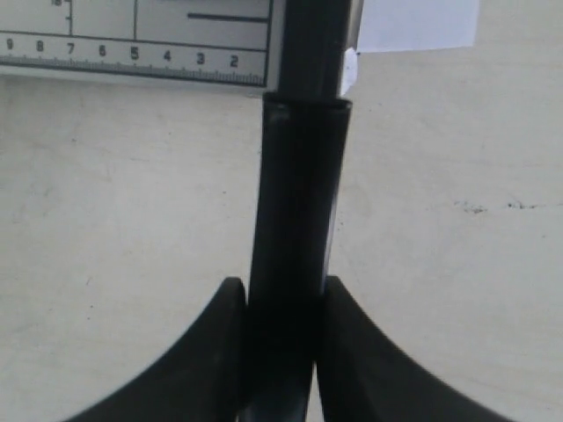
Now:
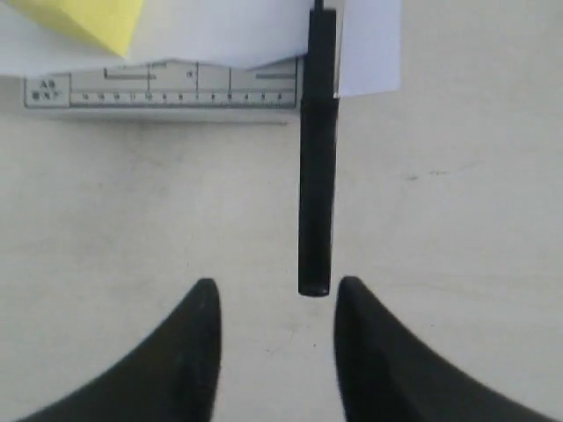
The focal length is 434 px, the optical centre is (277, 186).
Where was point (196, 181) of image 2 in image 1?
[105, 181]
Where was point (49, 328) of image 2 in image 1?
out of view
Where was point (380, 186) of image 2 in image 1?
[415, 219]
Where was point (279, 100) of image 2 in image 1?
[232, 70]
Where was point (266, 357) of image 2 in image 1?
out of view
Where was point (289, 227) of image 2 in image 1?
hidden
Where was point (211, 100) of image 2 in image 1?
[99, 58]
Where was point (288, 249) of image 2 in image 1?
hidden
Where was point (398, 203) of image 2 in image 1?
[444, 249]
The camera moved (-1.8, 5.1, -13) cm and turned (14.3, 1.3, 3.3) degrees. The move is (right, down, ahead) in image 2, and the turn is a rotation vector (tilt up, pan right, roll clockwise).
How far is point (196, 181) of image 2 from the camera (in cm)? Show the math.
Same point in image 1: (105, 181)
Lens distortion: small
Corrected for the turn = (105, 181) rotated by (-14.3, -1.3, -3.3) degrees = (91, 303)
Parallax in y = 303 - 181 = 122 px
Pixels from centre = 303 - 186 = 117 px
Depth = (focal length * move down - pixels from centre * move ahead) / parallax = (434 * 5.1 - 117 * (-13)) / 122 = (2213.4 - (-1521)) / 122 = 3734.4 / 122 = 30.6 cm
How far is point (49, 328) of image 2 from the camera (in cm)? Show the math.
Same point in image 1: out of view, so can't triangulate
Depth ~ 31.7 cm
